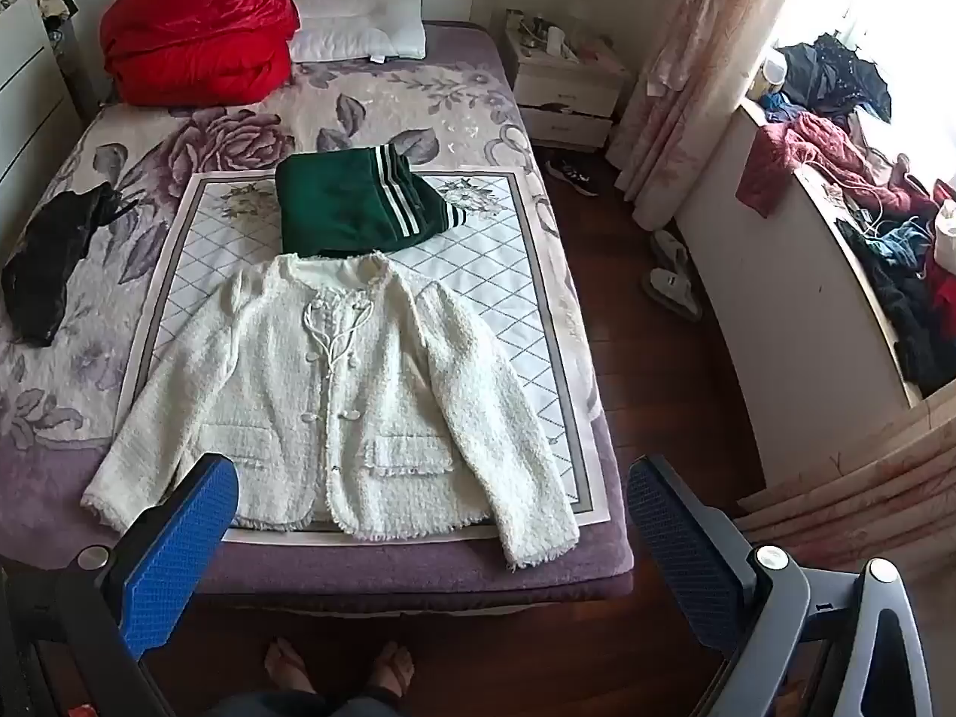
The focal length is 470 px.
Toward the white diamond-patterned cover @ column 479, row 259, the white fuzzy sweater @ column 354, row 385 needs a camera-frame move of 22 cm right, 23 cm up and 17 cm forward.
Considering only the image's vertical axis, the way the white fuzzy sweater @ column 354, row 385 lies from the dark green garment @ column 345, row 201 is down.
